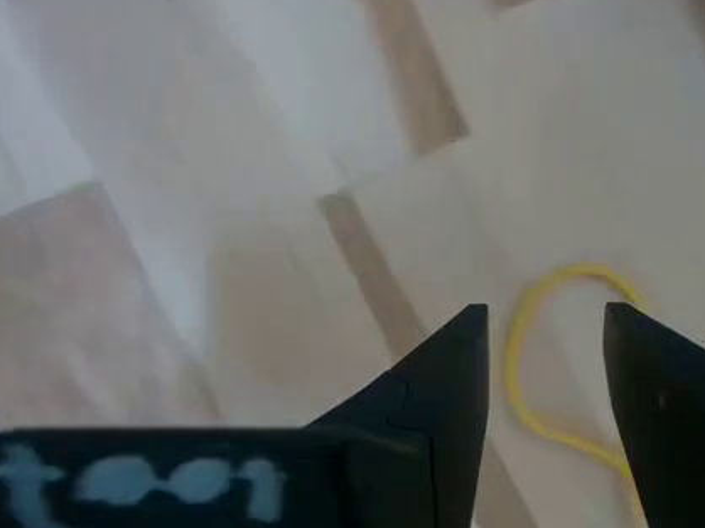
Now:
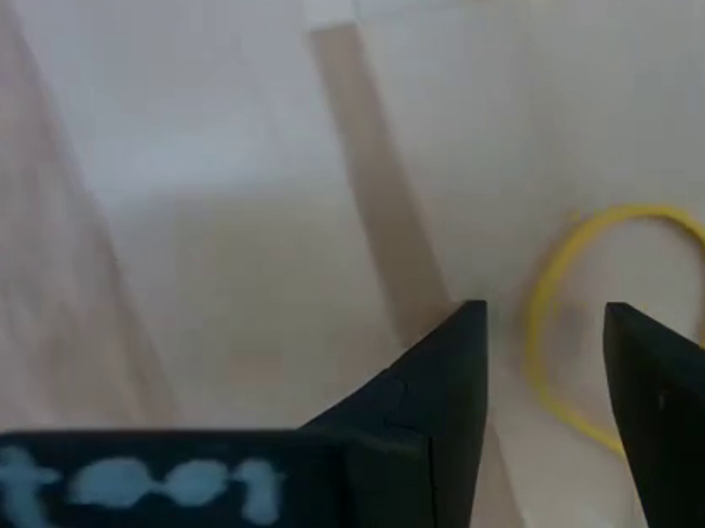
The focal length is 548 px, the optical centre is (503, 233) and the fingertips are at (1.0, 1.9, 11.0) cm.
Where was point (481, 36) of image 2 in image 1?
[433, 178]
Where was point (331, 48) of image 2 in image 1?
[336, 212]
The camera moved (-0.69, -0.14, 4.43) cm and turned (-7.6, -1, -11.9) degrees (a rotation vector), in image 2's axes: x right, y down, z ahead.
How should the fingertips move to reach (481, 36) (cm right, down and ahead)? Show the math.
Same point in image 1: (433, 178)
Lens distortion: small
With the camera's turn undone = (433, 178) rotated by (7.6, 1, 11.9) degrees = (462, 91)
Parallax in y = 91 - 36 = 55 px
Pixels from centre = 91 - 233 = -142 px
Depth = (focal length * move down - pixels from centre * move ahead) / parallax = (548 * (-0.14) - (-142) * 4.43) / 55 = (-76.72 - (-629.06)) / 55 = 552.34 / 55 = 10.0 cm
Right of the camera = (x - centre x) * depth / focal length = (481 - 503) * 10.0 / 548 = -0.4 cm
Down from the camera = (y - centre y) * depth / focal length = (36 - 233) * 10.0 / 548 = -3.6 cm
From the fingertips = (right, down, depth) - fingertips = (-0.4, -3.6, 10.0) - (1.0, 1.9, 11.0) = (-1.4, -5.5, -1.0) cm
Between the fingers? no
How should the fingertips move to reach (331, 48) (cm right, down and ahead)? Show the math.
Same point in image 1: (336, 212)
Lens distortion: small
With the camera's turn undone = (336, 212) rotated by (7.6, 1, 11.9) degrees = (359, 105)
Parallax in y = 105 - 48 = 57 px
Pixels from centre = 105 - 233 = -128 px
Depth = (focal length * move down - pixels from centre * move ahead) / parallax = (548 * (-0.14) - (-128) * 4.43) / 57 = (-76.72 - (-567.04)) / 57 = 490.32 / 57 = 8.6 cm
Right of the camera = (x - centre x) * depth / focal length = (331 - 503) * 8.6 / 548 = -2.7 cm
Down from the camera = (y - centre y) * depth / focal length = (48 - 233) * 8.6 / 548 = -2.9 cm
From the fingertips = (right, down, depth) - fingertips = (-2.7, -2.9, 8.6) - (1.0, 1.9, 11.0) = (-3.7, -4.8, -2.4) cm
Between the fingers? no
